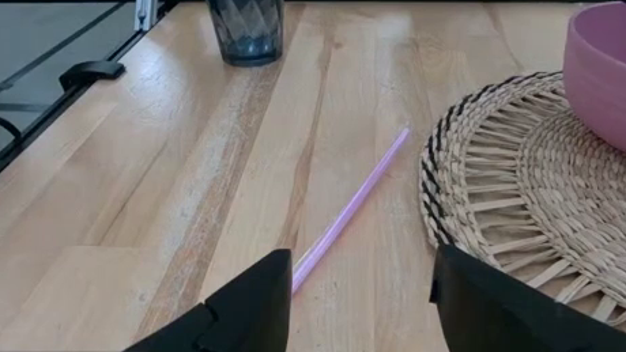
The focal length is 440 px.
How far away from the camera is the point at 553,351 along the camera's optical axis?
0.059 metres

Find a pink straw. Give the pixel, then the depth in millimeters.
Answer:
(351,208), 283 millimeters

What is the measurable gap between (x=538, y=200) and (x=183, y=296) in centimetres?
22.1

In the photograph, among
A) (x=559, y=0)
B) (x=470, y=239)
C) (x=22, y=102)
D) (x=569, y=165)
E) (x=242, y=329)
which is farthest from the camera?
(x=22, y=102)

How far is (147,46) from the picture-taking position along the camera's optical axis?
51.5cm

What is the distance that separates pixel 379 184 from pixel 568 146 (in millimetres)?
144

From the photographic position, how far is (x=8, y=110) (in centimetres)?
208.5

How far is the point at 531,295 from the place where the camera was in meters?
0.076

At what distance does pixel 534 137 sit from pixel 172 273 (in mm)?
272

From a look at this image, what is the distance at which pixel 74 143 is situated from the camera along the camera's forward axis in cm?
35.8

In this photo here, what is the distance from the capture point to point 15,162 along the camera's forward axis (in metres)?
0.340

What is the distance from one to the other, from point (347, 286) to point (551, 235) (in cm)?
12.2

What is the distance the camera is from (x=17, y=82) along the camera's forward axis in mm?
2321

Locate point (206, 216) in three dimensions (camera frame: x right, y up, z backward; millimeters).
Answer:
(-69, -26, -284)

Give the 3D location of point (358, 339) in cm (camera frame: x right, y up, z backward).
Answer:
(2.2, -7.9, -21.1)

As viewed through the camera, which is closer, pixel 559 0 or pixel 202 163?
pixel 202 163

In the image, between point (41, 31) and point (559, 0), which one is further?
point (41, 31)

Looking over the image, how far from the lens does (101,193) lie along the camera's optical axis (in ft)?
1.002
